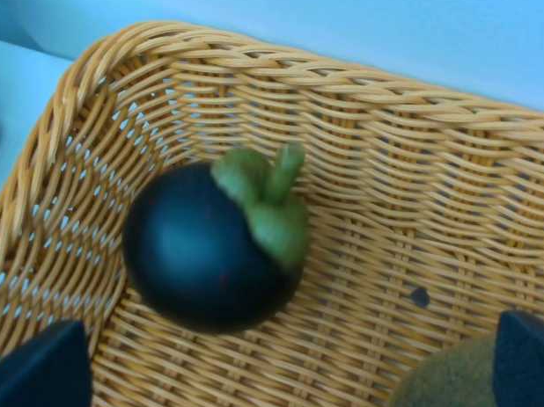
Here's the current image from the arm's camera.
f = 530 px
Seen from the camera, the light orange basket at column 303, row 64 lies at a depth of 186 mm.
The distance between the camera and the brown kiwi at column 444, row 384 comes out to 154 mm.
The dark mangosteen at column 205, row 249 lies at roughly 167 mm from the camera.
